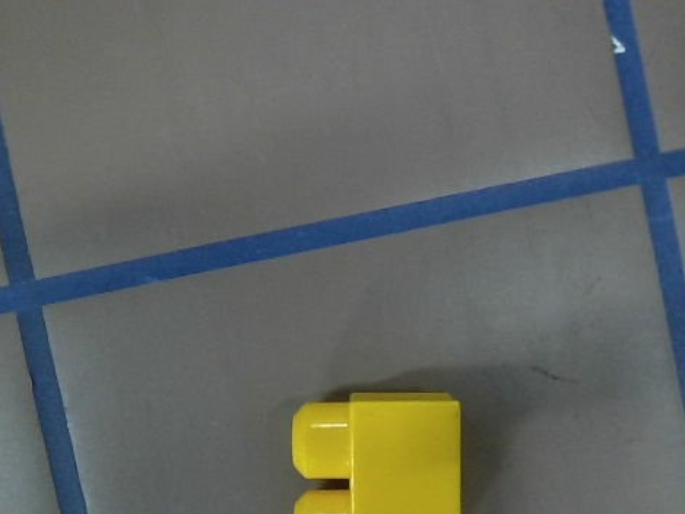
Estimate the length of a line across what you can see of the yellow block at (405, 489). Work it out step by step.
Real size ≈ 5.5 cm
Endpoints: (310, 490), (459, 489)
Size in pixels = √((459 - 310)² + (490 - 489)²) = 149 px
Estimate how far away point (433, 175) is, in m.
0.25
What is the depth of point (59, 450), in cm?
25.7
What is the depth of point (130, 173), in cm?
25.2
